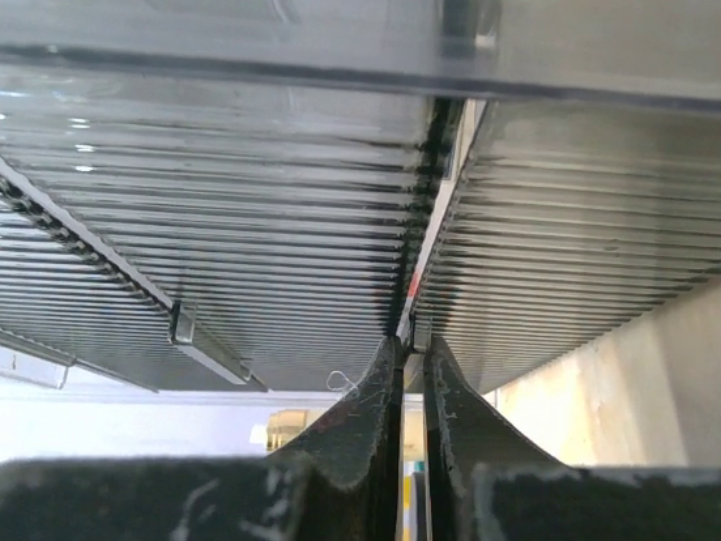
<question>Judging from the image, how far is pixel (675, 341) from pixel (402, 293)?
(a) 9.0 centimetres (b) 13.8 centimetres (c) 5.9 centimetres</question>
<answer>c</answer>
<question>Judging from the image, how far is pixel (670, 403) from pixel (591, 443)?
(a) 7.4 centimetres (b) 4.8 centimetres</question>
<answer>b</answer>
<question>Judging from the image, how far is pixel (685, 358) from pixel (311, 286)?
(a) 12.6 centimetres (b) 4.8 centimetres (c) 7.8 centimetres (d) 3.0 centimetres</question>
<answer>c</answer>
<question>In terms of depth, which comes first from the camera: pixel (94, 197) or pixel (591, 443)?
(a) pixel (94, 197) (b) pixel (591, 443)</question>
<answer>a</answer>
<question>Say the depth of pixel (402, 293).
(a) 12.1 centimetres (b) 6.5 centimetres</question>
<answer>a</answer>
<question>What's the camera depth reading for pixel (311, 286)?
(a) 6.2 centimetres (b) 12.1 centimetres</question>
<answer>b</answer>
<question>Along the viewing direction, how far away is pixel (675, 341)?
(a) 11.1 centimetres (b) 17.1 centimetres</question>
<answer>a</answer>
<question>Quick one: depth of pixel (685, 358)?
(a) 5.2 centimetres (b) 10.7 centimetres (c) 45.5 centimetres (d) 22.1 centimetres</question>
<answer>b</answer>
